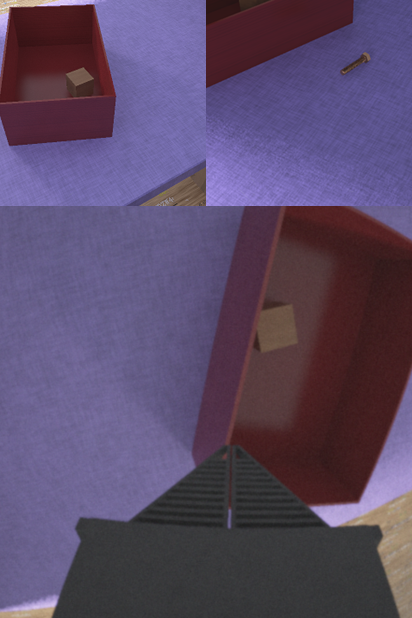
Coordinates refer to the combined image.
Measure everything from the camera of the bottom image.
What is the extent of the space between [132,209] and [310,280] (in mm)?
173

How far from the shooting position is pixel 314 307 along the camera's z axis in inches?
11.11

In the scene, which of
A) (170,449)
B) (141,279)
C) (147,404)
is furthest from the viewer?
(170,449)

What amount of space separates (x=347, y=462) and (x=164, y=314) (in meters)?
0.229

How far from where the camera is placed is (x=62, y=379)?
0.873 feet

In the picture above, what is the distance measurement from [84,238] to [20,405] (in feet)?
0.520

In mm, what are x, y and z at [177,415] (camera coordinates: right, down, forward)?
(-27, 4, 302)

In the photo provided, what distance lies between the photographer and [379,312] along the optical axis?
27.0 centimetres

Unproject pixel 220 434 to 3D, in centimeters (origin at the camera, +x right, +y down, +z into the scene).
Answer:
(1.1, 1.6, 23.3)

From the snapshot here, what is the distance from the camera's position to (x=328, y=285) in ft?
0.904

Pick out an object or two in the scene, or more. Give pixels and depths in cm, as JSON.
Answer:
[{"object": "bin", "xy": [341, 352], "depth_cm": 30.7}, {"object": "cube", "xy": [274, 326], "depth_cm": 24.8}]

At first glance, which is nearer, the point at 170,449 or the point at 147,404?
the point at 147,404

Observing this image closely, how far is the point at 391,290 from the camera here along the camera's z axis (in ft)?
0.833

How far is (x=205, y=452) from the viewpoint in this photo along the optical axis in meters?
0.271

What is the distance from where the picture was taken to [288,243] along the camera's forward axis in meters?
0.253

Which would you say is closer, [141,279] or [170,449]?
[141,279]

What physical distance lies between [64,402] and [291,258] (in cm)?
24.4

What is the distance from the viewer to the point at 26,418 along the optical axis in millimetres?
272
